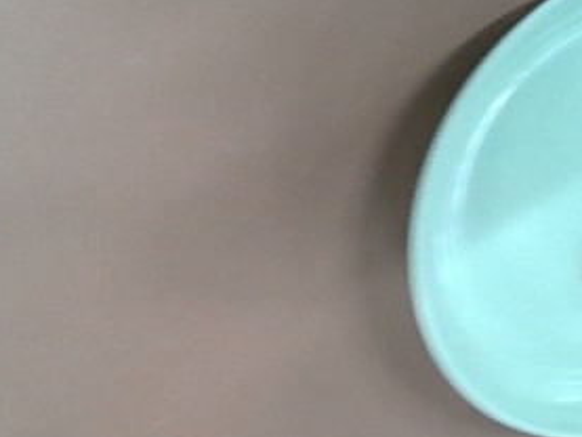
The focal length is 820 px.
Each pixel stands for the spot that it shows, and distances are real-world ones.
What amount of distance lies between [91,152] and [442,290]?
0.455 feet

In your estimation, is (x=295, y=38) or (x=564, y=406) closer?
(x=295, y=38)

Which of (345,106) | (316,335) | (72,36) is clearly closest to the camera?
(72,36)

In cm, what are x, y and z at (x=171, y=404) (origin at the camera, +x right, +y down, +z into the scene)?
(-4.8, 7.5, 32.5)

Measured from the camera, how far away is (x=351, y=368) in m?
0.334

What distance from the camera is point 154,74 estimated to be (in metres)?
0.277

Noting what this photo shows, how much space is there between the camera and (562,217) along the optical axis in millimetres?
319

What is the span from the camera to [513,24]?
0.294 metres

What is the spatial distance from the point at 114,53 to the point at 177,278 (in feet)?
0.276

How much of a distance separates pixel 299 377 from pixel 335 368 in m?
0.015

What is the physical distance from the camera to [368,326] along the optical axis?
1.076ft

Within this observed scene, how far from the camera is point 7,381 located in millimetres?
307

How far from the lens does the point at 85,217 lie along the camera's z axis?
0.953 ft

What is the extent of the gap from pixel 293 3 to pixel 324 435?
17.9 cm

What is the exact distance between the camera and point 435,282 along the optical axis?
0.306m

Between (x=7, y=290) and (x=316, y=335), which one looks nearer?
(x=7, y=290)

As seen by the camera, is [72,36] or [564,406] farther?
[564,406]

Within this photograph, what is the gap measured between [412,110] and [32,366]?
17.1cm

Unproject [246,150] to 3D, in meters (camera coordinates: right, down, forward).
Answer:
(-0.015, -0.024, 0.292)

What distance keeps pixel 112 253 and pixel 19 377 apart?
62 millimetres

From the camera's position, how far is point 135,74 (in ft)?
0.905

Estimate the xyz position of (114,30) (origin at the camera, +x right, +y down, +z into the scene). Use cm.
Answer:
(-5.7, -6.0, 27.0)

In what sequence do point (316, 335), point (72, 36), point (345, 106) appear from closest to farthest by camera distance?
point (72, 36), point (345, 106), point (316, 335)
